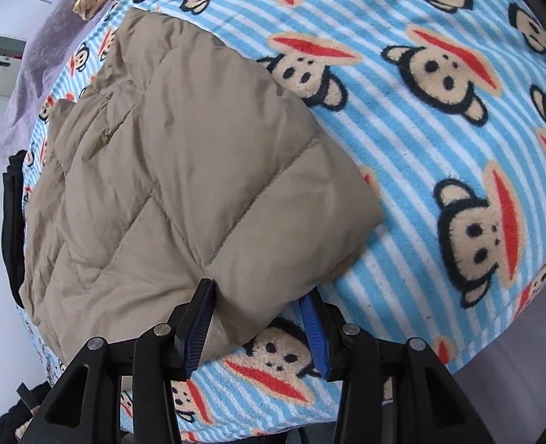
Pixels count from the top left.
point 139,245 observed depth ... 6 inches
point 304,258 observed depth ... 4 inches
point 138,271 observed depth ... 6 inches
point 356,188 observed depth ... 4 inches
point 271,301 observed depth ... 4 inches
